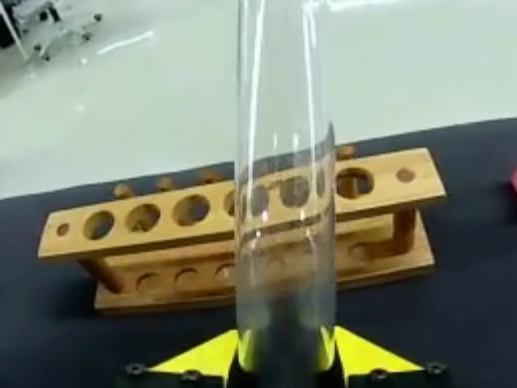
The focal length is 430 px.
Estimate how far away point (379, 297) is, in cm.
26.3
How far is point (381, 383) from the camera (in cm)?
7.7
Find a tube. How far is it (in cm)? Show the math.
Pixel: (287, 285)
Edge pixels: (238, 282), (336, 281)
Span in pixels = sqrt((336 - 238)**2 + (282 - 281)**2) = 98 px
Real span ~ 2.3 cm
Depth = focal length * real span / span in pixels = 430 * 2.3 / 98 = 10.1 cm
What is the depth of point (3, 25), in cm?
276.8
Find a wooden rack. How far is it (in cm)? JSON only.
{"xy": [157, 245], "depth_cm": 21.8}
